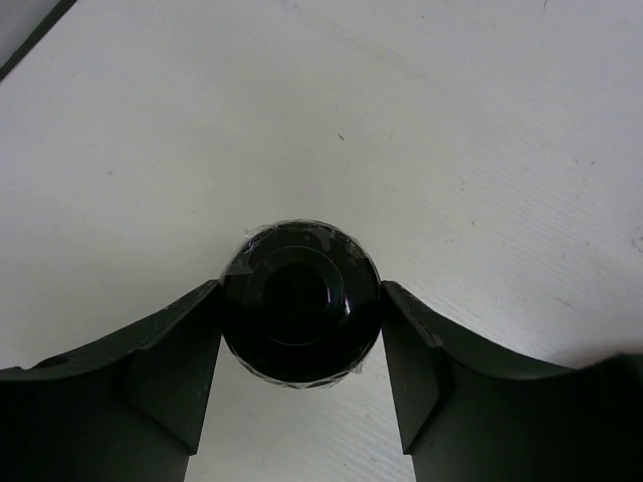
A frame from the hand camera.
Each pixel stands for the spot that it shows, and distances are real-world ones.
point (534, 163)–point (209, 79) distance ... 9.1 inches
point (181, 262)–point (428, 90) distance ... 8.1 inches
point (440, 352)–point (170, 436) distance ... 2.7 inches
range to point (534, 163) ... 10.5 inches
